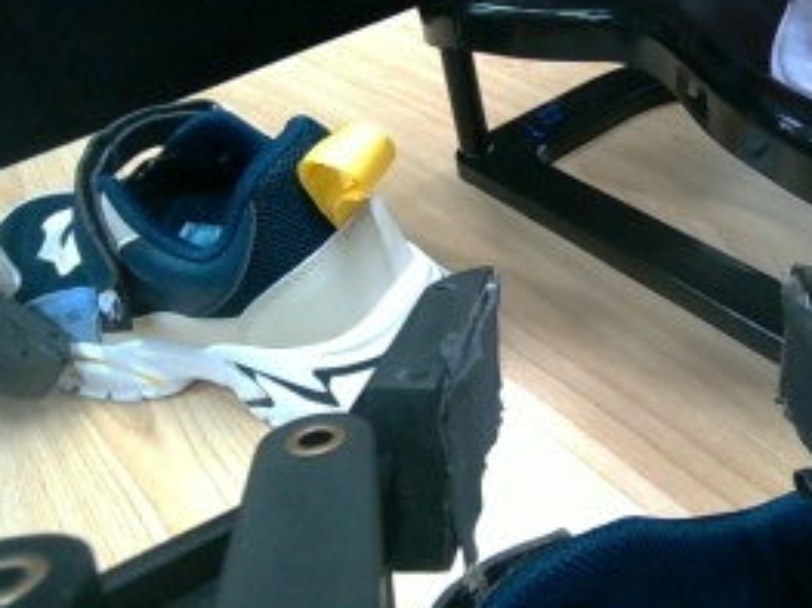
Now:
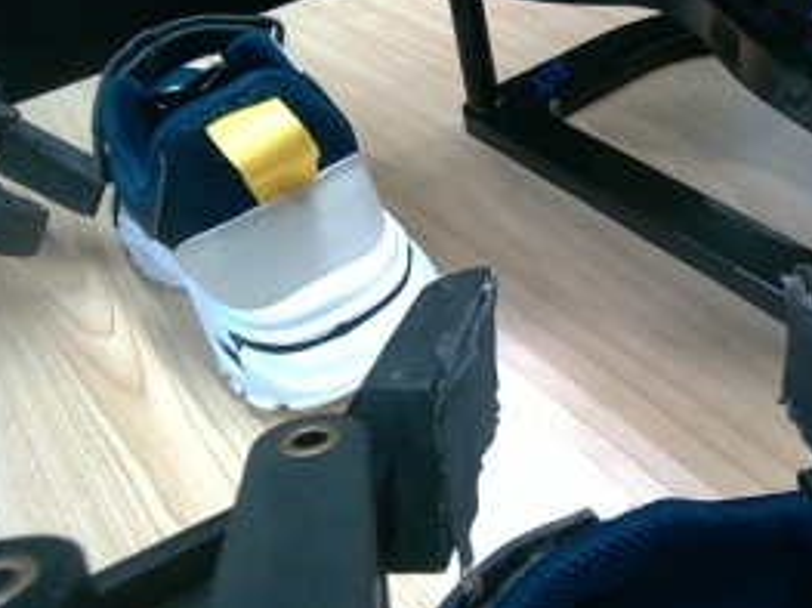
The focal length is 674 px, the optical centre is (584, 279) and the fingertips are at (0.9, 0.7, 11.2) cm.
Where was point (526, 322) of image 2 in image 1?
[516, 358]
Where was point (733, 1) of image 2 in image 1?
[698, 59]
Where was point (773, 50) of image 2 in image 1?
[735, 105]
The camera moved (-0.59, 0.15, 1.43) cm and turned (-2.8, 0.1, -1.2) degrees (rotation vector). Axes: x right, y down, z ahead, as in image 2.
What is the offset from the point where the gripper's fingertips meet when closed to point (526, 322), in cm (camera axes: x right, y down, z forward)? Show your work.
In image 1: (516, 358)
Lens distortion: small
Corrected for the turn = (516, 358) rotated by (2.8, -0.1, 1.2) degrees = (514, 323)
Parallax in x = 514 - 526 = -12 px
Pixels from centre = 514 - 584 = -70 px
Depth = (focal length * move right - pixels from centre * move ahead) / parallax = (674 * (-0.59) - (-70) * 1.43) / (-12) = (-397.66 - (-100.1)) / (-12) = -297.56 / (-12) = 24.8 cm
Right of the camera = (x - centre x) * depth / focal length = (526 - 584) * 24.8 / 674 = -2.1 cm
Down from the camera = (y - centre y) * depth / focal length = (322 - 279) * 24.8 / 674 = 1.6 cm
Offset = (right, down, depth) - fingertips = (-2.1, 1.6, 24.8) - (0.9, 0.7, 11.2) = (-3.0, 0.9, 13.6) cm
Would closing now pinch that exact spot? no
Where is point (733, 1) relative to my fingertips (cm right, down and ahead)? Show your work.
In image 1: (698, 59)
Lens distortion: small
Corrected for the turn = (698, 59) rotated by (2.8, -0.1, 1.2) degrees = (704, 24)
Parallax in x = 704 - 733 = -29 px
Pixels from centre = 704 - 584 = 120 px
Depth = (focal length * move right - pixels from centre * move ahead) / parallax = (674 * (-0.59) - 120 * 1.43) / (-29) = (-397.66 - 171.6) / (-29) = -569.26 / (-29) = 19.6 cm
Right of the camera = (x - centre x) * depth / focal length = (733 - 584) * 19.6 / 674 = 4.3 cm
Down from the camera = (y - centre y) * depth / focal length = (1 - 279) * 19.6 / 674 = -8.1 cm
Offset = (right, down, depth) - fingertips = (4.3, -8.1, 19.6) - (0.9, 0.7, 11.2) = (3.4, -8.8, 8.4) cm
Would closing now pinch that exact spot? no
